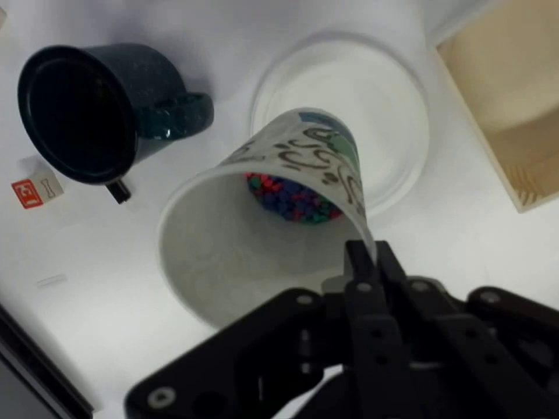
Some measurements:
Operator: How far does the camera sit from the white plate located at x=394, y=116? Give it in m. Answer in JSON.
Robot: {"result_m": 0.338}
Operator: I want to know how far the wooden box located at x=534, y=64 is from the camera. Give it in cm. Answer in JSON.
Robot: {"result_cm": 29.7}
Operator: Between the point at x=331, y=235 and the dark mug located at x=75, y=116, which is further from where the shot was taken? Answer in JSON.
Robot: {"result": "dark mug located at x=75, y=116"}
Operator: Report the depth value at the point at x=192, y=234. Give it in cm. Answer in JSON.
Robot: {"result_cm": 18.0}
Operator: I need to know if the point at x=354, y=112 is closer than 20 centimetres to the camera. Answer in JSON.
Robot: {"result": false}
